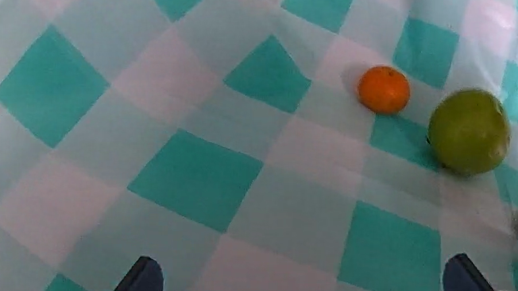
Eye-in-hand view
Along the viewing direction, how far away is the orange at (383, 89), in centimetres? I'd say 25.5 cm.
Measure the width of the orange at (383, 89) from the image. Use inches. Something like 1.6 in.
